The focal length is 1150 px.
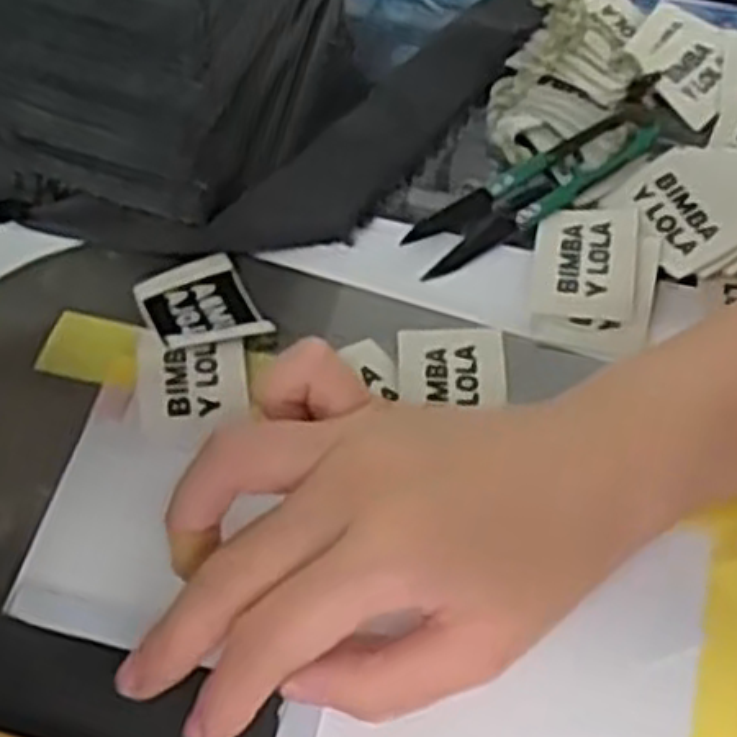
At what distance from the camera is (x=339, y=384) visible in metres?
0.310

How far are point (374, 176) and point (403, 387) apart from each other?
0.091 m

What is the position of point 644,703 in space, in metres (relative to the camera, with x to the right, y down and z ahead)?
(0.077, 0.094, 0.318)

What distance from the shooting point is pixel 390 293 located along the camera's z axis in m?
0.393

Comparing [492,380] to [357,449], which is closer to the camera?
[357,449]

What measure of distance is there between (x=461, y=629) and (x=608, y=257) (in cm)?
15.7

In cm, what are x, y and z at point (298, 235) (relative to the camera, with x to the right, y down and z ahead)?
(-2.4, -4.6, 40.3)

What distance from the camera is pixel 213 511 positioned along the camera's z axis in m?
0.293

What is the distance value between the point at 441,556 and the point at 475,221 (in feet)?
0.524

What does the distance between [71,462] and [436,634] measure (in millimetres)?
132

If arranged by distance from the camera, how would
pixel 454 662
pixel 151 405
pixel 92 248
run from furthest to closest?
pixel 92 248, pixel 151 405, pixel 454 662

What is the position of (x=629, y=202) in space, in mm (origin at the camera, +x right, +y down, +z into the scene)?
(92, -59, 408)

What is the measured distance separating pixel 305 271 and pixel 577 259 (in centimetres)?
9.4

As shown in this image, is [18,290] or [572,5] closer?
[18,290]

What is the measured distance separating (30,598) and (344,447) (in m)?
0.110

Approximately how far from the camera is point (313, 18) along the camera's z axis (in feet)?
1.459

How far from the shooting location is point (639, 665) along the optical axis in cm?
32.3

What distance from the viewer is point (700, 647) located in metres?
0.324

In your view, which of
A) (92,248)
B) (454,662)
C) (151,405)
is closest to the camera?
(454,662)

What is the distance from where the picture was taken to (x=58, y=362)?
378 mm

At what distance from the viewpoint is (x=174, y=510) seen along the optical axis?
295mm

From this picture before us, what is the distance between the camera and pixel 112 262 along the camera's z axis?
0.400 meters
